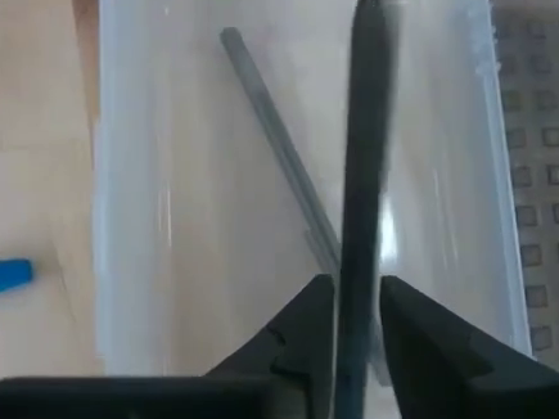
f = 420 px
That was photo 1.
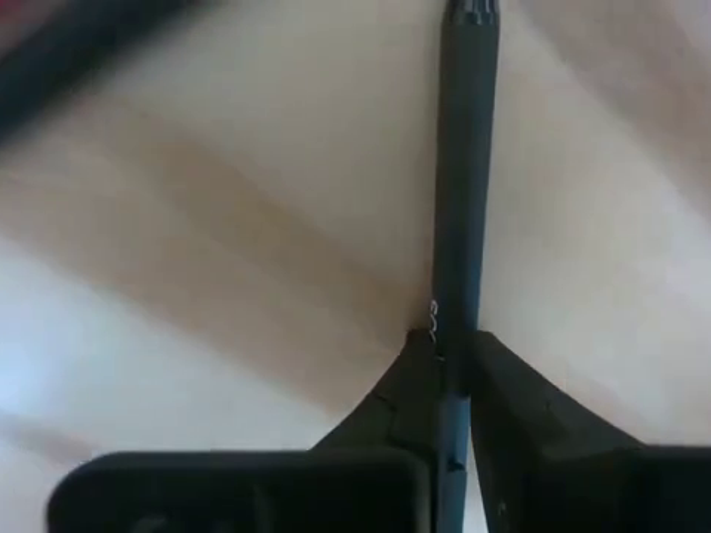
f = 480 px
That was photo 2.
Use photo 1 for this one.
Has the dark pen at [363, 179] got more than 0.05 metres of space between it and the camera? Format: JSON {"value": true}
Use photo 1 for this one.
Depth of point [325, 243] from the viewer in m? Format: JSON {"value_m": 0.164}
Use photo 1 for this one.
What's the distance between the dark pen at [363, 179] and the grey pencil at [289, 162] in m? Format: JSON {"value_m": 0.078}
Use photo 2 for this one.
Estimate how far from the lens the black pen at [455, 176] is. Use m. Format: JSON {"value_m": 0.088}
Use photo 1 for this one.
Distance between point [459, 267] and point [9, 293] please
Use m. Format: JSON {"value_m": 0.170}
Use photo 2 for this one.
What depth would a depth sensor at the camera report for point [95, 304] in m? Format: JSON {"value_m": 0.098}
